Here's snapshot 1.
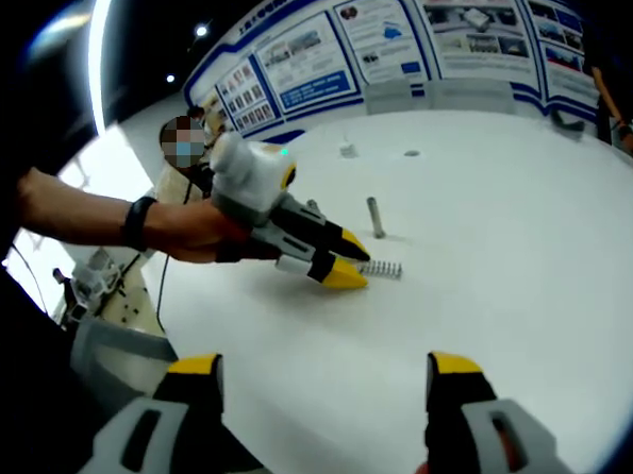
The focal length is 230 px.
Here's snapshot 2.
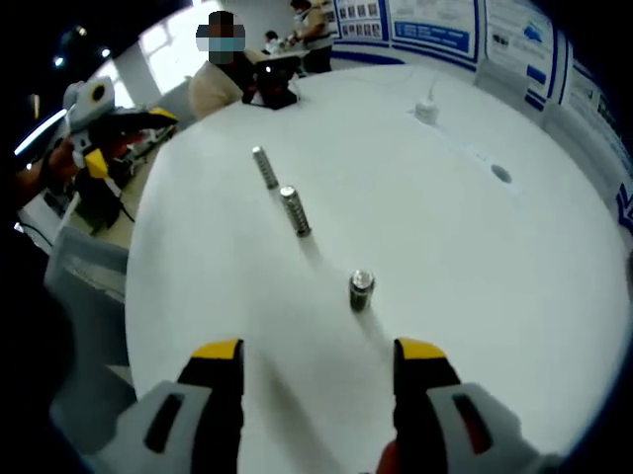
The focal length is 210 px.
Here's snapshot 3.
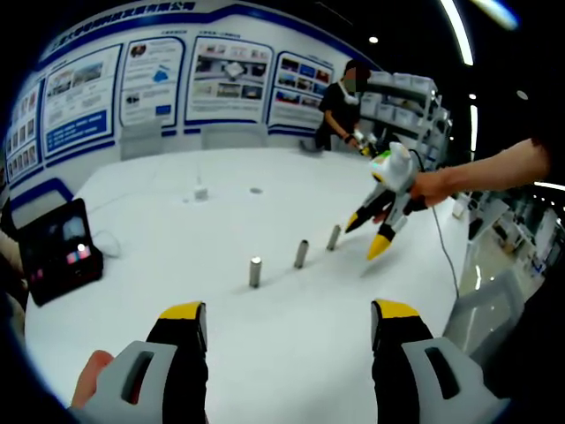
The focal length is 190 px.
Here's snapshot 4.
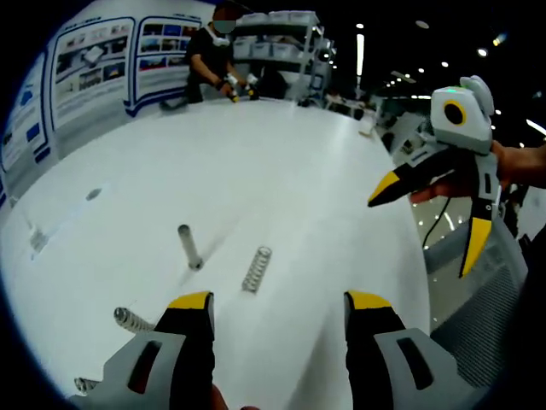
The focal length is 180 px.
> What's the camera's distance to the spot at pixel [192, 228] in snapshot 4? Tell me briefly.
Estimated at 0.213 m.
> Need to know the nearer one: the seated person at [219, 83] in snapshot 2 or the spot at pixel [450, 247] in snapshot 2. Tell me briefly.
Looks like the spot at pixel [450, 247] in snapshot 2.
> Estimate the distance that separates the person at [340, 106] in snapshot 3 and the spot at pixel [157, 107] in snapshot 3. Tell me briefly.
Close to 1.776 m.
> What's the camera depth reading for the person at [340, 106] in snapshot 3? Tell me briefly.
Approximately 1.311 m.
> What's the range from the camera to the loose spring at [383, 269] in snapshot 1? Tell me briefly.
0.244 m from the camera.
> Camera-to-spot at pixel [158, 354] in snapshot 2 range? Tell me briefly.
Roughly 0.156 m.
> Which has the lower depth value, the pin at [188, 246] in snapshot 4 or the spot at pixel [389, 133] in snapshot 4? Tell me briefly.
The pin at [188, 246] in snapshot 4 is nearer the lens.
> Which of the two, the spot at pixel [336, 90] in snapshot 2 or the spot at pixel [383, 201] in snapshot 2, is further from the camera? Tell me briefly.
It would be the spot at pixel [336, 90] in snapshot 2.
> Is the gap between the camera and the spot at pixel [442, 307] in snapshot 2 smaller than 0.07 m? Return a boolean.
False
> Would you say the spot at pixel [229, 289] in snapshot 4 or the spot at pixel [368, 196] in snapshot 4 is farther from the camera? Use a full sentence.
The spot at pixel [368, 196] in snapshot 4 is the farther one.
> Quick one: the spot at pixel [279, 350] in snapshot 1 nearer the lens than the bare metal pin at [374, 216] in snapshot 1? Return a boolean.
True
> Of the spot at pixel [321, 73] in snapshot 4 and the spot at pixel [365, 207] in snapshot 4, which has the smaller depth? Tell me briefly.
Looks like the spot at pixel [365, 207] in snapshot 4.
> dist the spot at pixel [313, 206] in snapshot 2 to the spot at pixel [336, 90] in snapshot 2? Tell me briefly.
The distance is about 0.418 m.
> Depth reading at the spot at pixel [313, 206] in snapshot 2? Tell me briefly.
0.225 m from the camera.
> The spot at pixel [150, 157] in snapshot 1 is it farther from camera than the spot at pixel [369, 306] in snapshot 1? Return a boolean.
True
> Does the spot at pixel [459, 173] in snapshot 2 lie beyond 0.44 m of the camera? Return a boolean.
False
